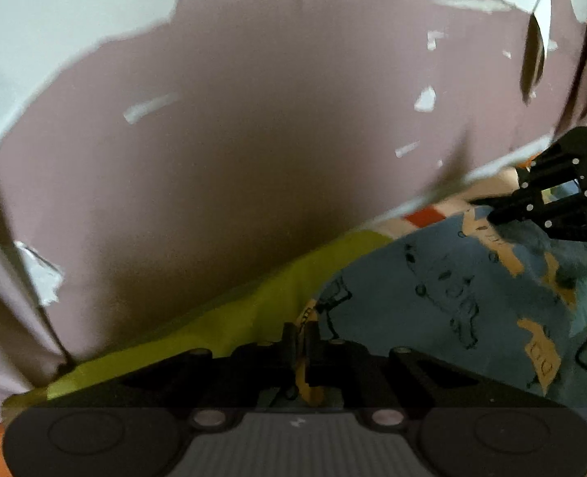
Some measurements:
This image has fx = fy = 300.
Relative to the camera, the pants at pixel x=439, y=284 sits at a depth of 18.9 cm.
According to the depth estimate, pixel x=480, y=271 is 19.6 cm from the camera.
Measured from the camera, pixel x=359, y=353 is 9.3 cm away.
